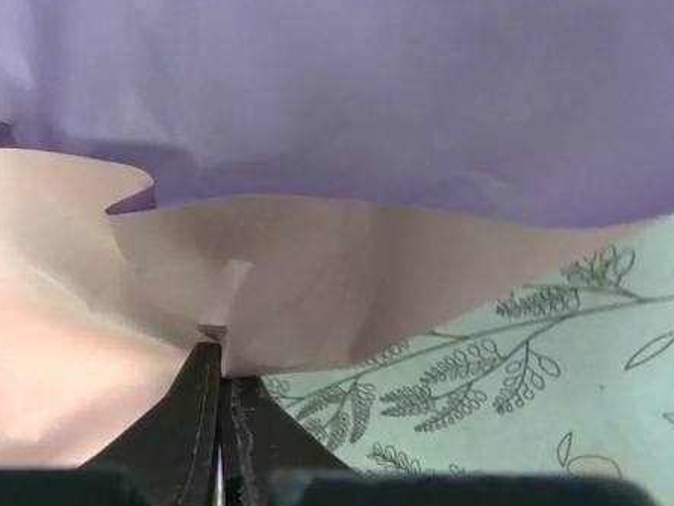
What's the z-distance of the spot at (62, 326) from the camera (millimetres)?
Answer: It's about 165 millimetres away.
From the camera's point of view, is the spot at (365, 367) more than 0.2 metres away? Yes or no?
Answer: no
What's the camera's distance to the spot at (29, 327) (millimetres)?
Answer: The depth is 169 millimetres.
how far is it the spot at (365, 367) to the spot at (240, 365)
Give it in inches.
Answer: About 1 inch, straight-line.
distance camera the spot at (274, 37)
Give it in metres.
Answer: Close to 0.13 metres.
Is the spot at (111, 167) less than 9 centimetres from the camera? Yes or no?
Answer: no
